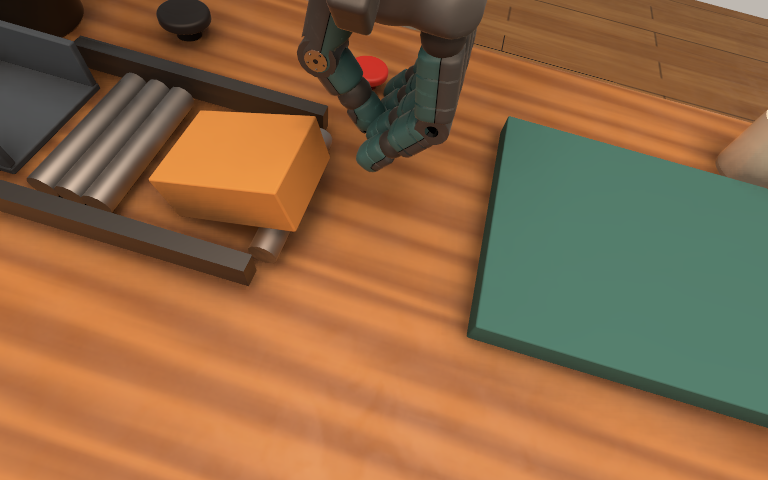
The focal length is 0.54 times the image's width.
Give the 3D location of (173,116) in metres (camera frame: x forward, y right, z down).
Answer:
(0.425, -0.212, -0.124)

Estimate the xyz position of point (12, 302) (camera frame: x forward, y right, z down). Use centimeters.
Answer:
(33.1, -29.2, 4.9)

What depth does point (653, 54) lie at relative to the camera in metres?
2.06

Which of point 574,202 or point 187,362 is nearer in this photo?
point 187,362

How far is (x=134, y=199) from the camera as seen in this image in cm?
39.3

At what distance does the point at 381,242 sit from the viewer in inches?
15.79

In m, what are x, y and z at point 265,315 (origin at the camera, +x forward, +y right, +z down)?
(0.351, -0.098, 0.063)

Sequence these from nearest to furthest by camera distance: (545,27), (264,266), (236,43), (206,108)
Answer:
(264,266)
(206,108)
(236,43)
(545,27)

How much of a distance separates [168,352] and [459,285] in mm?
248

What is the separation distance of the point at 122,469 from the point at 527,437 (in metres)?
0.29

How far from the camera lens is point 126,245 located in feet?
1.17

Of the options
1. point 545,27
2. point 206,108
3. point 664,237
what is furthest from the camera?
point 545,27

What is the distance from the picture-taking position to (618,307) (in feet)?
1.19

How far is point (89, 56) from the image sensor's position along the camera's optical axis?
0.46 metres

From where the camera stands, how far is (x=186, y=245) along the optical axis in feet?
1.12

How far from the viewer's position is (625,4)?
7.500ft

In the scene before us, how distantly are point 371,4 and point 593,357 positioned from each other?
0.30m

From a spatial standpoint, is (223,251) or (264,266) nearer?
(223,251)

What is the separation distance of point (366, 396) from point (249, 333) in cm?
10.7

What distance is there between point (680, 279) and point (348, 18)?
0.38m

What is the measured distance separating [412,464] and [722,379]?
0.26m

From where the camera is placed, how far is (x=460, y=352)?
13.95 inches

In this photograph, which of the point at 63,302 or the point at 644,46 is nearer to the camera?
the point at 63,302
